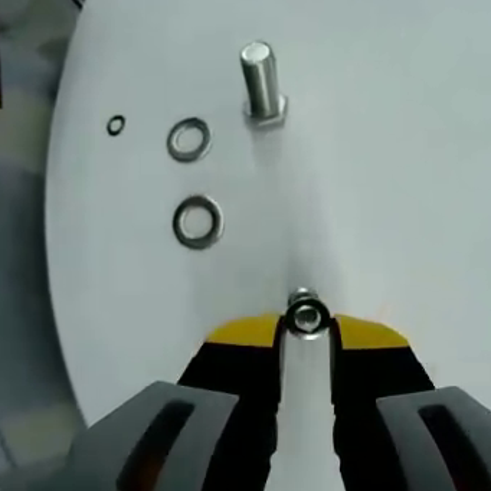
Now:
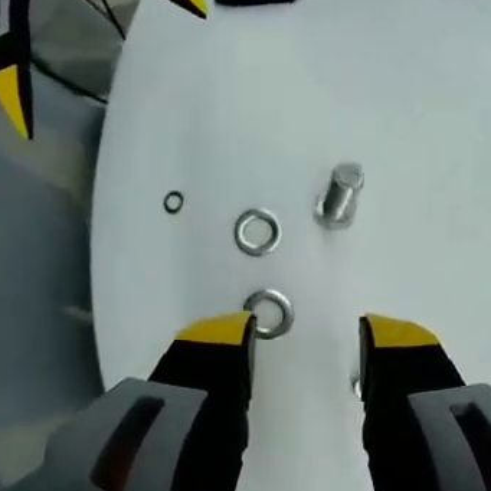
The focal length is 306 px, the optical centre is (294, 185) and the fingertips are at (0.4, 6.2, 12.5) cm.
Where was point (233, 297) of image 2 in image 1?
[164, 209]
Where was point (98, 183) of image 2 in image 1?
[55, 128]
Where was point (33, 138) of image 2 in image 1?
[2, 107]
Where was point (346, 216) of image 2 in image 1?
[275, 112]
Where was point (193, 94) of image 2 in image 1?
[141, 33]
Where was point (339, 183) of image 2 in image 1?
[246, 62]
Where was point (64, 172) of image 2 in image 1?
[27, 128]
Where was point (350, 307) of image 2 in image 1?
[285, 218]
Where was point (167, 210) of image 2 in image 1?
[110, 133]
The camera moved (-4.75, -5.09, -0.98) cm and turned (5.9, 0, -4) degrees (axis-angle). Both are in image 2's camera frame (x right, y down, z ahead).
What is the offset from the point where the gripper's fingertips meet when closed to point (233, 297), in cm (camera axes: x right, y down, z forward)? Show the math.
Same point in image 1: (164, 209)
Lens distortion: small
Without the rotation = (164, 209) rotated by (-5.9, 0, 4) degrees = (160, 232)
Parallax in x = 160 - 233 = -73 px
Pixels from centre = 160 - 294 = -134 px
Depth = (focal length * move right - pixels from centre * move ahead) / parallax = (306 * (-4.75) - (-134) * (-0.98)) / (-73) = (-1453.5 - 131.32) / (-73) = -1584.82 / (-73) = 21.7 cm
Right of the camera ≈ -4.6 cm
Down from the camera ≈ 8.4 cm
Offset = (right, down, depth) - fingertips = (-4.6, 8.4, 21.7) - (0.4, 6.2, 12.5) = (-5.0, 2.2, 9.2) cm
Between the fingers? no
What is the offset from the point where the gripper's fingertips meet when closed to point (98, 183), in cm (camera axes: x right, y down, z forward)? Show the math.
Same point in image 1: (55, 128)
Lens distortion: too large to triangulate
Depth by eye ≈ 24.0 cm
Right of the camera ≈ -18.1 cm
Down from the camera ≈ -0.1 cm
Offset = (right, down, depth) - fingertips = (-18.1, -0.1, 24.0) - (0.4, 6.2, 12.5) = (-18.5, -6.3, 11.5) cm
Between the fingers? no
